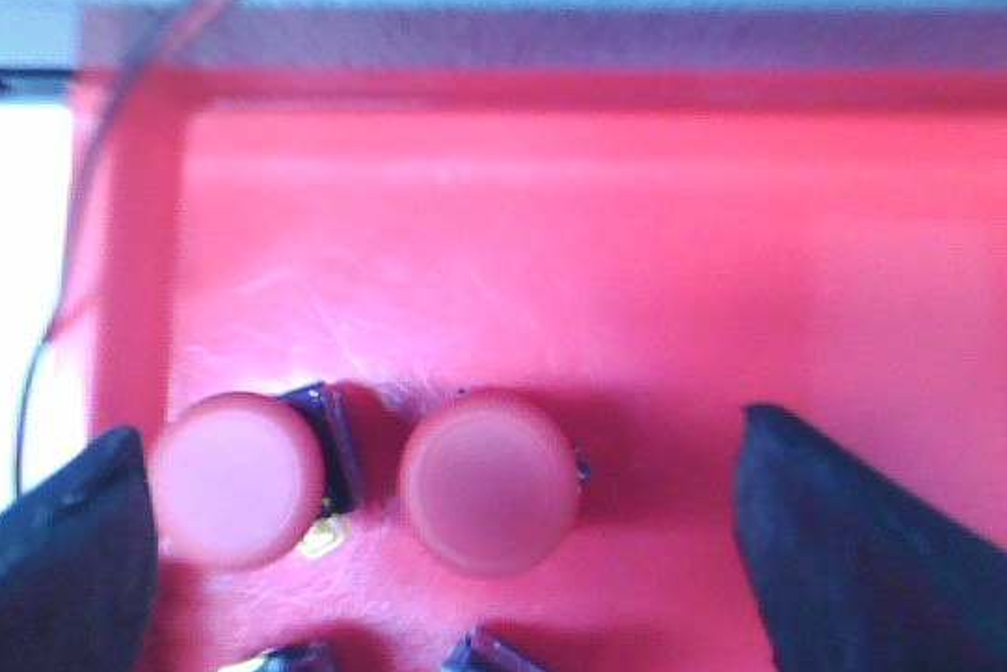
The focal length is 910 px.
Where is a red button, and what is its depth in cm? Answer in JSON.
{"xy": [237, 471], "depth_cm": 19.5}
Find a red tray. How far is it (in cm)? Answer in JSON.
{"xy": [637, 241], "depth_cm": 27.1}
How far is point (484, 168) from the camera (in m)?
0.278
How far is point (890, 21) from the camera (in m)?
0.193
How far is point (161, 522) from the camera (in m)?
0.196
